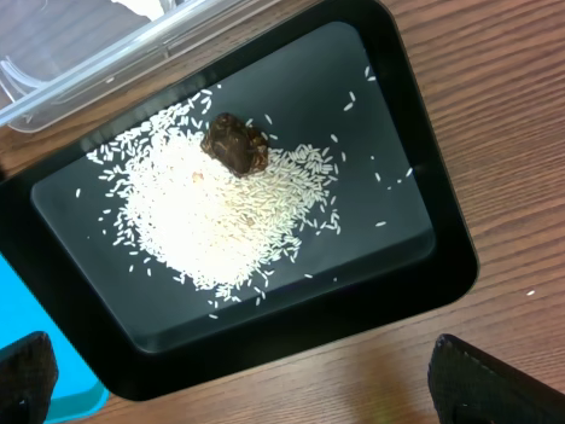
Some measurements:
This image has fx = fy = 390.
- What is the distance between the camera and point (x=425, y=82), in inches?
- 9 in.
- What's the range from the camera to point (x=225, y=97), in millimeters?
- 240 mm.
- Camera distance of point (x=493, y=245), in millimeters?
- 280 mm.
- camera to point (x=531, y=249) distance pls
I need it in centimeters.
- 28 cm.
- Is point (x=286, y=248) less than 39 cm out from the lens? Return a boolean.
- True
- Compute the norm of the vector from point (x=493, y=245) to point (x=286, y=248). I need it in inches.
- 5 in.
